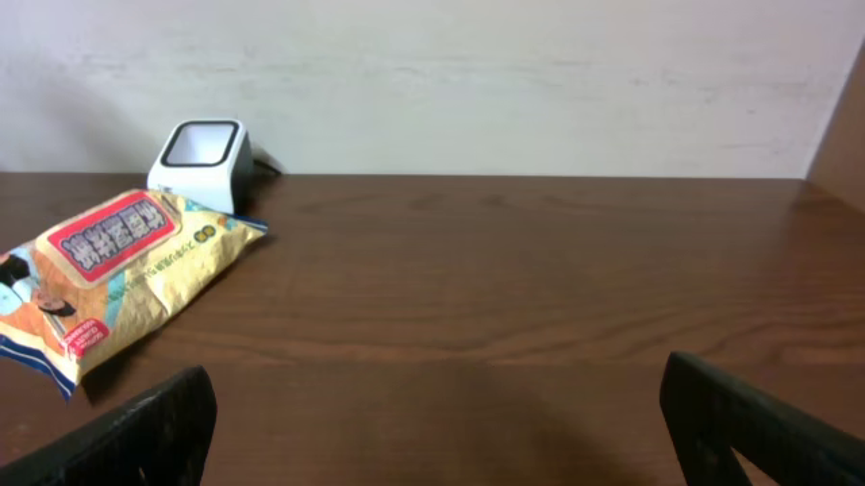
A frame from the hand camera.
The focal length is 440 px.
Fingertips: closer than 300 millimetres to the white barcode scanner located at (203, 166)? no
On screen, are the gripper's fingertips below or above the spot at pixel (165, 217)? below
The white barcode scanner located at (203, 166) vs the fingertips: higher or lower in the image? higher
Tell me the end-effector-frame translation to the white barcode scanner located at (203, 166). 236 millimetres to the left, 46 millimetres down and 369 millimetres forward
